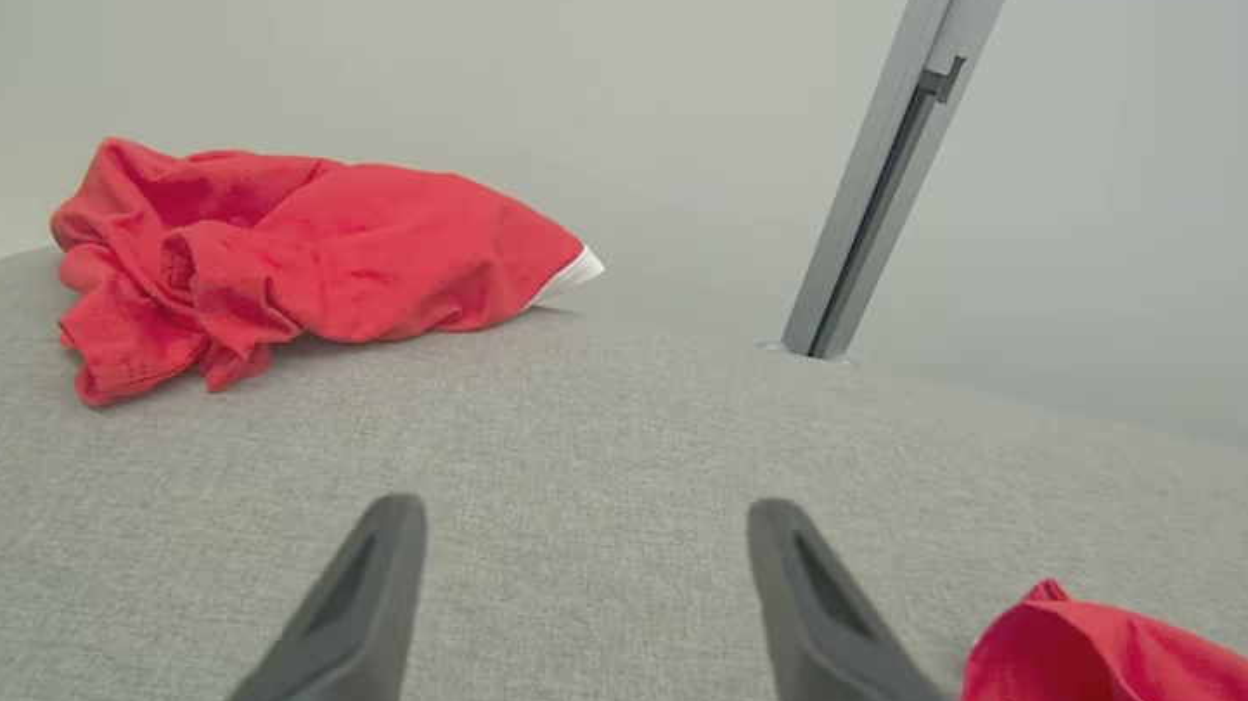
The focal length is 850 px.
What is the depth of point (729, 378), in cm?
43.3
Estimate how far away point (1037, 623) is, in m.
0.224
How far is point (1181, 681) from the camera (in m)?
0.222
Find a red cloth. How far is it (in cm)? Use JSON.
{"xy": [241, 248], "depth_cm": 34.8}
